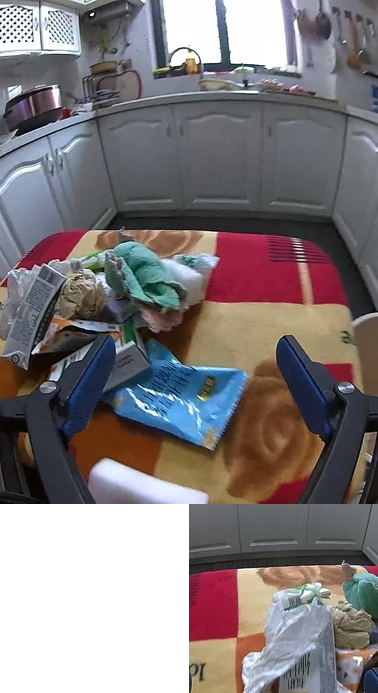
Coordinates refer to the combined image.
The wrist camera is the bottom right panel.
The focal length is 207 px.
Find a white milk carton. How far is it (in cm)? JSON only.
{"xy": [309, 689], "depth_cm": 16.1}
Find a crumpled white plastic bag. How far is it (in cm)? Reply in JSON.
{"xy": [291, 636], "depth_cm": 18.4}
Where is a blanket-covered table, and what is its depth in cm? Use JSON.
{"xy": [214, 629], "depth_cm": 28.0}
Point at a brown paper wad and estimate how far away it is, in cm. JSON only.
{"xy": [351, 626], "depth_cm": 20.8}
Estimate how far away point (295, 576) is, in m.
0.375
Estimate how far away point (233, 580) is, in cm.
36.4
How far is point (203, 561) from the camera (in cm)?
135.3
